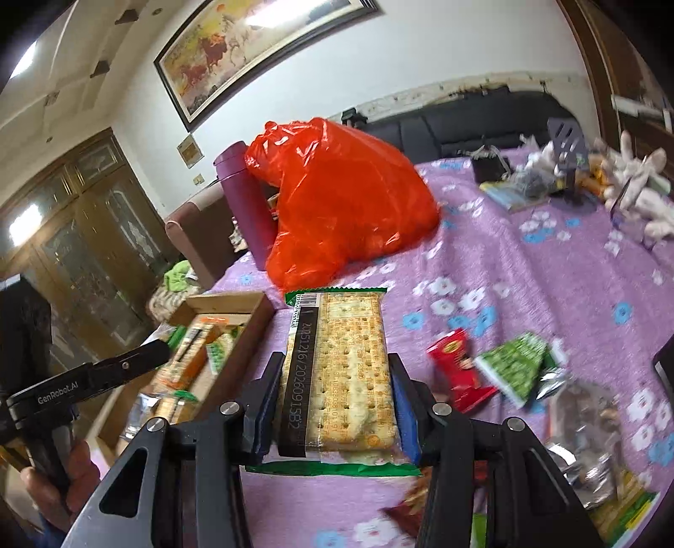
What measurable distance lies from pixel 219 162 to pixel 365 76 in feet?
4.64

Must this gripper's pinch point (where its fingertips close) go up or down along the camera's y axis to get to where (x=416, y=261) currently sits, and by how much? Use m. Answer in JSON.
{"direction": "up", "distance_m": 0.070}

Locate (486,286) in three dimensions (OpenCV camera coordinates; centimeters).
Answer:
(14.5, -0.5, 21.4)

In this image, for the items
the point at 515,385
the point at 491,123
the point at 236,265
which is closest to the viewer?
the point at 515,385

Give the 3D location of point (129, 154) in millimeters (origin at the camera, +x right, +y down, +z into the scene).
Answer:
(-2599, -1748, 2193)

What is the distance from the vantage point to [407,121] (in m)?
1.15

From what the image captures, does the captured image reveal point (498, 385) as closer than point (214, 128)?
Yes

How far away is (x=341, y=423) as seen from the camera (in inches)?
3.29

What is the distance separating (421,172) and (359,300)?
48.8 centimetres

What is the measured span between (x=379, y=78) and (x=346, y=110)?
1.026 ft

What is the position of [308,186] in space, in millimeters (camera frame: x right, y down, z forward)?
(-28, -119, 276)

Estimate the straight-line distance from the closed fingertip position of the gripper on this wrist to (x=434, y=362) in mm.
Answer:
96

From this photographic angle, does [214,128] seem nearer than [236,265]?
No

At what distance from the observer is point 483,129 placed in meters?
0.96

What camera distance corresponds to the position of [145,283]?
8.468 ft

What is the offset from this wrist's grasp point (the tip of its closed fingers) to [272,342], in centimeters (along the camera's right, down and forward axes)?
(-7.1, 2.3, 16.3)

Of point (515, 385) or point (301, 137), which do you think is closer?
point (515, 385)

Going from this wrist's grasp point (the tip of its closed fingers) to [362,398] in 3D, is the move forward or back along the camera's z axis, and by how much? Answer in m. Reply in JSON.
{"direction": "back", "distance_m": 0.038}

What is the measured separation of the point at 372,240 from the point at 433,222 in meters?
0.09

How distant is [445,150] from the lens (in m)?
1.09

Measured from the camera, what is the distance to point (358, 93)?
49.73 inches

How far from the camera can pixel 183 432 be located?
0.214 ft

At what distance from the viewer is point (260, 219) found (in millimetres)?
408

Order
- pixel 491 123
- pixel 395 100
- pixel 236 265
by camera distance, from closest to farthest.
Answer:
1. pixel 236 265
2. pixel 491 123
3. pixel 395 100

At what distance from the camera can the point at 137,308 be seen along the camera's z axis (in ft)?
8.11

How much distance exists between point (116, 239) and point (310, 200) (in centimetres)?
321.8

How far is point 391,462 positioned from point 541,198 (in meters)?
0.40
